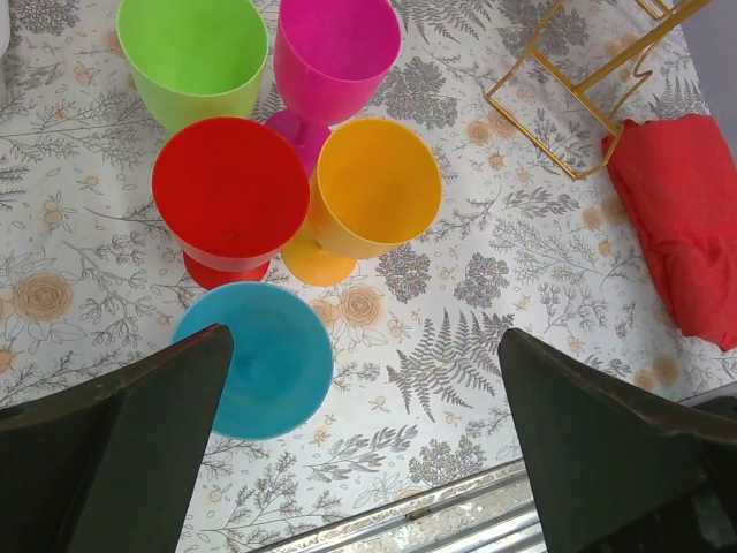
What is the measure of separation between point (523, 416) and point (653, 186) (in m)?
0.549

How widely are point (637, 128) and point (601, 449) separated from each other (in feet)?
2.009

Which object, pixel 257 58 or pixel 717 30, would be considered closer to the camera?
pixel 257 58

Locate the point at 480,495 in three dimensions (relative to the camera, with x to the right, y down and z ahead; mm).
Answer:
(106, 207, 431)

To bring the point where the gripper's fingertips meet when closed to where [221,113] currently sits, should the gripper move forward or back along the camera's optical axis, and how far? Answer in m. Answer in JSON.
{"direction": "forward", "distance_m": 0.125}

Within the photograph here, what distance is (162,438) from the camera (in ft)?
0.341

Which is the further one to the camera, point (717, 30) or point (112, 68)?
point (717, 30)

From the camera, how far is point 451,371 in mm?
447

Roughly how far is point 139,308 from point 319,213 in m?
0.196

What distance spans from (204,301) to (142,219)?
19.9 cm

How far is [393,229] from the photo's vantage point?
1.058 feet

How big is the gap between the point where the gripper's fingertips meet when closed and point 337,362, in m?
0.270

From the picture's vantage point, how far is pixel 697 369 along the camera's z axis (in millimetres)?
553

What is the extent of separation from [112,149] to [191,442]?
35.7 cm

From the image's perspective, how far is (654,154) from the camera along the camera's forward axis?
563mm

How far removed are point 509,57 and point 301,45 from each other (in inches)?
12.92

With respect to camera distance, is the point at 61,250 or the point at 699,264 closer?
the point at 61,250

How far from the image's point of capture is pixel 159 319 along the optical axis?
0.373 metres

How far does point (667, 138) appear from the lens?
1.881ft

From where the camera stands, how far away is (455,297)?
1.522ft

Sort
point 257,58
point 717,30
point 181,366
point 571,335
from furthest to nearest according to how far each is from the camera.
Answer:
point 717,30 > point 571,335 > point 257,58 > point 181,366

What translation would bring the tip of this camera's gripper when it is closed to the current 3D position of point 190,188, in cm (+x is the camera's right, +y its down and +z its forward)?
(-11.2, -7.9, 13.6)

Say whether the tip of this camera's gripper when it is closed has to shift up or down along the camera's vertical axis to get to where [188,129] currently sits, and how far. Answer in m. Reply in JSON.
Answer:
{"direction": "up", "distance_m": 0.102}

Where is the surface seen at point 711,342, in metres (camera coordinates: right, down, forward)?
(0.437, 0.077, 0.568)

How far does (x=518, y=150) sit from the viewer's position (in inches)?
20.86

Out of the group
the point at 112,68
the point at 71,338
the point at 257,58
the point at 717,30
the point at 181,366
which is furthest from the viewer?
the point at 717,30

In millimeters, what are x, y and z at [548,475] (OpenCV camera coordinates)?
(45, 48, 111)
